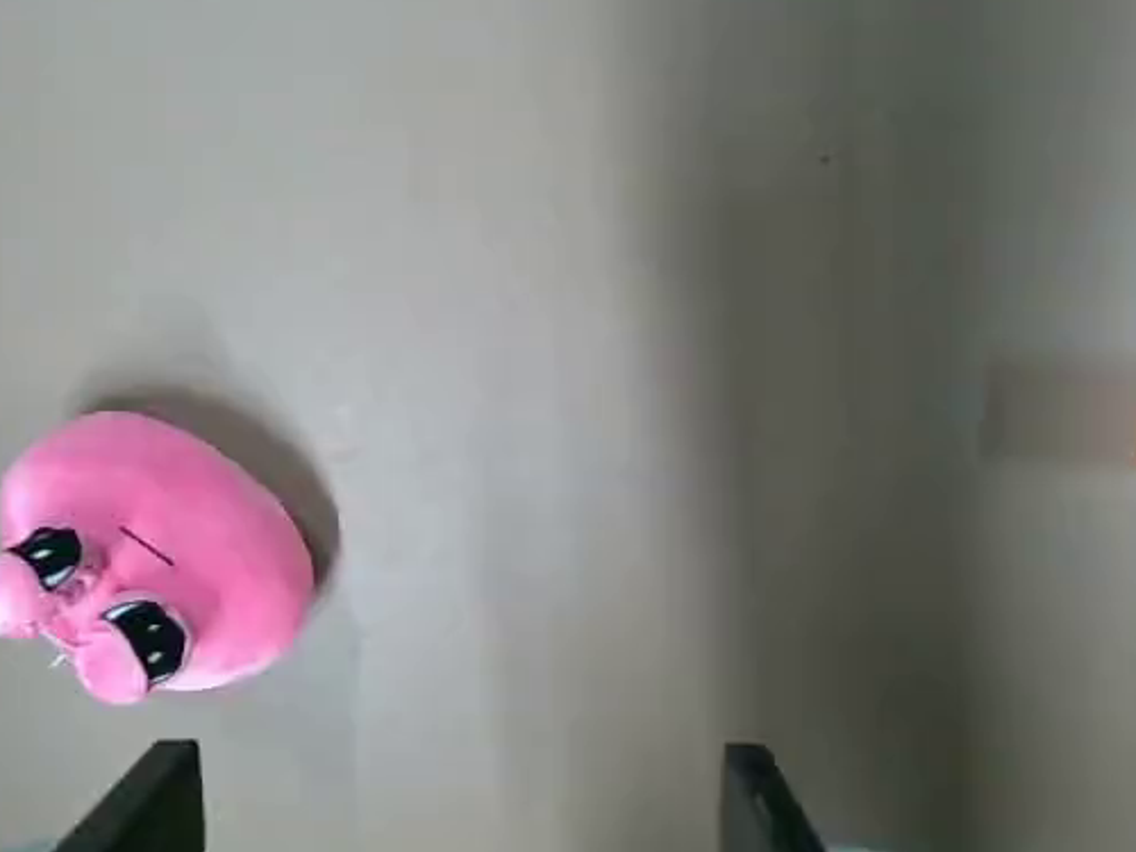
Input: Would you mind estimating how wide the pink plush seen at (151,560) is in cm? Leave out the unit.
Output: 19.7
